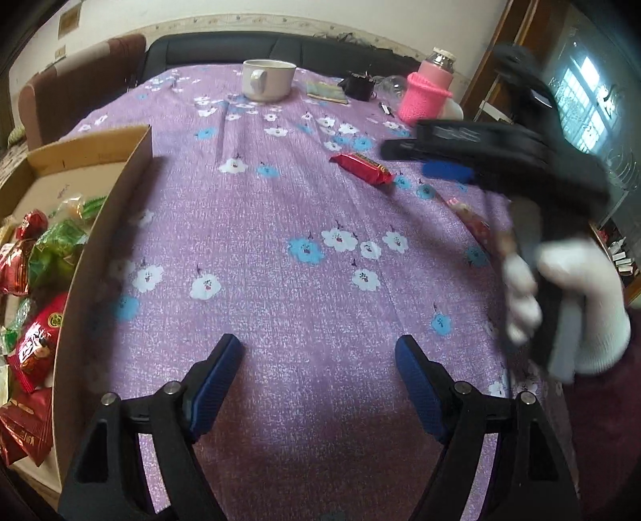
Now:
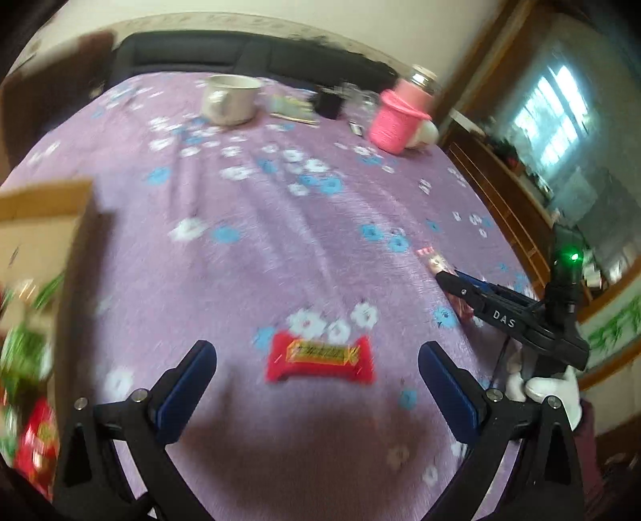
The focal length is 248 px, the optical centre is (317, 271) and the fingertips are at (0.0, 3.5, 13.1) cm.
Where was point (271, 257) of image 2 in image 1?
[306, 189]
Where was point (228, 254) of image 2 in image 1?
[268, 185]
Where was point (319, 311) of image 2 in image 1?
[351, 231]
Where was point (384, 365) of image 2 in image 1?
[416, 287]
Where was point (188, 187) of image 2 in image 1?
[233, 139]
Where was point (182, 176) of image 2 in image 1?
[227, 133]
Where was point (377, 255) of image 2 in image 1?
[407, 199]
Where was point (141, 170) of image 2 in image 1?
[188, 131]
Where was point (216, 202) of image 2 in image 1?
[259, 150]
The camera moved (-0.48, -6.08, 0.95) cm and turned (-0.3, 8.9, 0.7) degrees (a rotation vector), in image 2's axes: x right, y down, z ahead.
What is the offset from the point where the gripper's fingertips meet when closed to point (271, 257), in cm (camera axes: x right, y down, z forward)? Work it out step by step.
In image 1: (306, 189)
Lens distortion: small
Corrected for the turn = (306, 189) rotated by (0.3, -8.9, -0.7) degrees = (266, 186)
Shift in y = 186 - 257 = -71 px
Pixels from centre = 186 - 271 = -85 px
Depth = (focal length · move down - pixels from centre · move ahead) / shift = (248 · (-6.08) - (-85) · 0.95) / (-71) = (-1507.84 - (-80.75)) / (-71) = -1427.09 / (-71) = 20.1 cm
Right of the camera = (x - centre x) · depth / focal length = (271 - 317) · 20.1 / 248 = -3.7 cm
Down from the camera = (y - centre y) · depth / focal length = (257 - 271) · 20.1 / 248 = -1.1 cm
Offset = (right, down, depth) - fingertips = (-3.7, -1.1, 20.1) - (0.0, 3.5, 13.1) = (-3.7, -4.6, 7.0) cm
Would the fingertips close on that exact spot? no
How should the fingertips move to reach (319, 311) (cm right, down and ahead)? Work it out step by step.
In image 1: (351, 231)
Lens distortion: small
Corrected for the turn = (351, 231) rotated by (0.3, -8.9, -0.7) degrees = (312, 230)
Shift in y = 230 - 311 = -81 px
Pixels from centre = 230 - 271 = -41 px
Depth = (focal length · move down - pixels from centre · move ahead) / shift = (248 · (-6.08) - (-41) · 0.95) / (-81) = (-1507.84 - (-38.95)) / (-81) = -1468.89 / (-81) = 18.1 cm
Right of the camera = (x - centre x) · depth / focal length = (319 - 317) · 18.1 / 248 = 0.1 cm
Down from the camera = (y - centre y) · depth / focal length = (311 - 271) · 18.1 / 248 = 2.9 cm
Offset = (right, down, depth) - fingertips = (0.1, 2.9, 18.1) - (0.0, 3.5, 13.1) = (0.1, -0.6, 5.0) cm
Would the fingertips close on that exact spot? no
